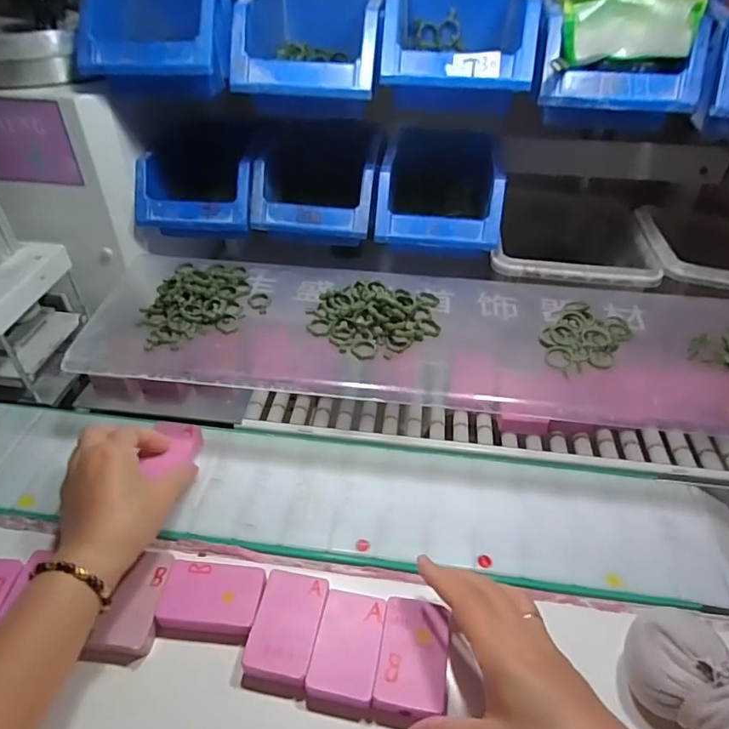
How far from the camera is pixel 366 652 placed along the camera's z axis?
336 millimetres

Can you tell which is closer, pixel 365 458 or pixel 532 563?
pixel 532 563

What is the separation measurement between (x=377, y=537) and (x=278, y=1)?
1.734 feet

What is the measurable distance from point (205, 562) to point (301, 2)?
558 mm

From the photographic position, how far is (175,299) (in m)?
0.466

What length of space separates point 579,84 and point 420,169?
7.90 inches

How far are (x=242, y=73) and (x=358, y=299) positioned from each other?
21.2 cm

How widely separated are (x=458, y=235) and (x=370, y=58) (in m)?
0.170

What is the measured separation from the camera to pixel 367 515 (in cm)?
42.7

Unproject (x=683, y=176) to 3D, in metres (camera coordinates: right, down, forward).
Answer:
(0.366, -0.214, 0.631)

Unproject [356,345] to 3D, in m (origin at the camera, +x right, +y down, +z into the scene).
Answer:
(-0.007, -0.015, 0.448)

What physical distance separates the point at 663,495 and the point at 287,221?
43.2 centimetres

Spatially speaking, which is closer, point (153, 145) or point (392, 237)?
point (392, 237)

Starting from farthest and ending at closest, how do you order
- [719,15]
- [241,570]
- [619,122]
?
[619,122] → [719,15] → [241,570]

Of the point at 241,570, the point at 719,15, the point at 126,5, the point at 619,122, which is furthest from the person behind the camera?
the point at 619,122

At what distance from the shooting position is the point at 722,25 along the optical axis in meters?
0.439

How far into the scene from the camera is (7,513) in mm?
425

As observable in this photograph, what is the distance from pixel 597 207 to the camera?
662 millimetres

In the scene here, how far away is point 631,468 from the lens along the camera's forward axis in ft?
1.578

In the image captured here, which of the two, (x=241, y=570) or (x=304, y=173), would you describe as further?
(x=304, y=173)

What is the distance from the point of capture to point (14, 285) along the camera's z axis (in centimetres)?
49.3

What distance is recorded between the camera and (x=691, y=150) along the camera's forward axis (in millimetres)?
612

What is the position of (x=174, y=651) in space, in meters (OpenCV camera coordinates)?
(-0.135, 0.205, 0.359)
